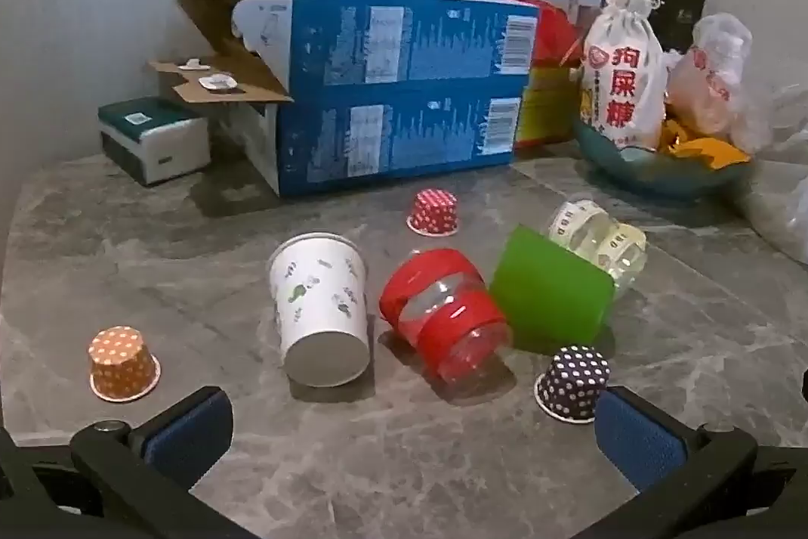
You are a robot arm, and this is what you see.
Q1. What size is the white printed paper cup at pixel column 322, row 305 along its longest edge?
A: 23 cm
B: 5 cm
C: 11 cm
A1. C: 11 cm

Q2. How far is the green plastic cup at pixel column 553, row 290 to the teal bowl at pixel column 662, row 168?
A: 325 cm
B: 68 cm
C: 148 cm
D: 31 cm
A2. D: 31 cm

Q3. Ignore everything else; how wide is the white printed paper cup at pixel column 322, row 305?
A: 3 cm
B: 6 cm
C: 8 cm
D: 4 cm
A3. B: 6 cm

Q4. From where this photo was taken, how far away is the tissue pack?
A: 97 cm
B: 54 cm
A4. B: 54 cm

Q5. Work out whether the grey marble table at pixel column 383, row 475 or the teal bowl is the more distant one.
A: the grey marble table
B: the teal bowl
A5. B: the teal bowl

